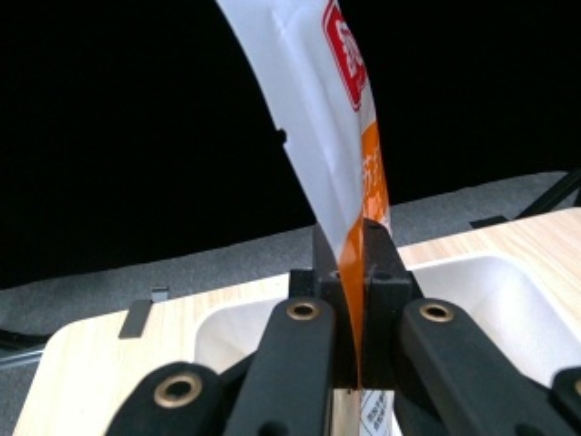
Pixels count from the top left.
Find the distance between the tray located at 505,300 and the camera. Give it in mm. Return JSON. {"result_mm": 289}
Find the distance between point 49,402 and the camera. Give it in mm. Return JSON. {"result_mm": 346}
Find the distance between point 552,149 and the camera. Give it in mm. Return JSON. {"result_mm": 1190}
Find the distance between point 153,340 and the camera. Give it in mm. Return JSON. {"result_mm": 380}
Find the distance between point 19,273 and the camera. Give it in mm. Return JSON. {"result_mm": 1192}
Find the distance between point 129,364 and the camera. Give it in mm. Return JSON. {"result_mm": 363}
